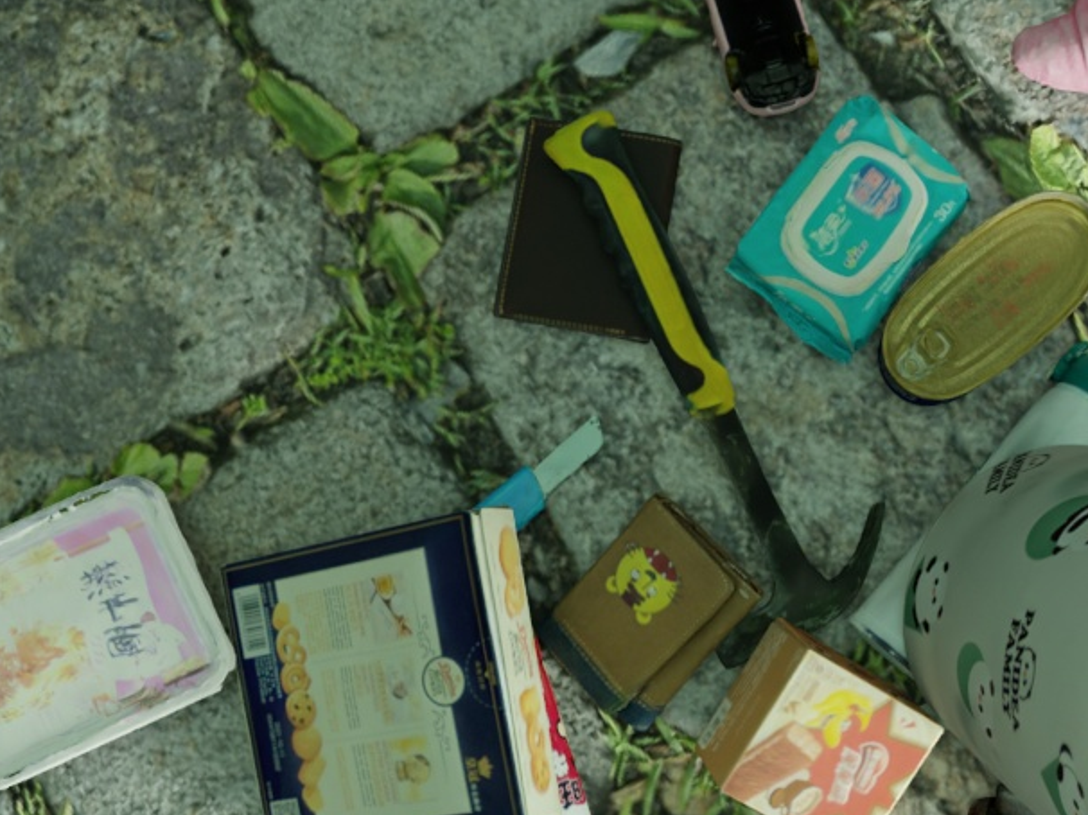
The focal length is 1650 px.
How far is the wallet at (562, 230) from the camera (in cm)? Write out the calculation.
Endpoints: (624, 130), (586, 334)
Physical size ≈ 12.3 cm
Apparent size = √((624 - 586)² + (334 - 130)²) = 208 px
Depth = focal length × physical size / apparent size = 1650 × 12.3 / 208 = 97.6 cm
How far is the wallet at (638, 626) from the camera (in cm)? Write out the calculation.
Endpoints: (713, 541), (584, 688)
Physical size ≈ 11.3 cm
Apparent size = √((713 - 584)² + (688 - 541)²) = 196 px
Depth = focal length × physical size / apparent size = 1650 × 11.3 / 196 = 95.1 cm
